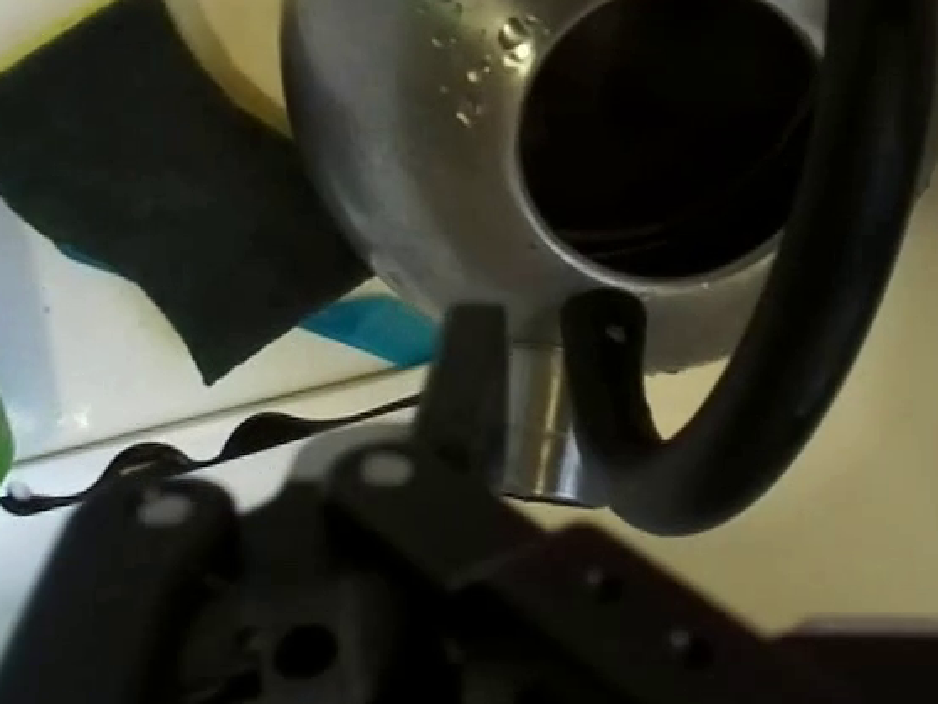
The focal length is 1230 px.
How much jaw opening does the dark sponge require?
That'd be about 68 millimetres.

The dark sponge length?
around 113 millimetres

distance from camera to the dark sponge?
It's 368 millimetres away.

From where this photo was taken, how far away is the dark arched handle?
Approximately 182 millimetres.

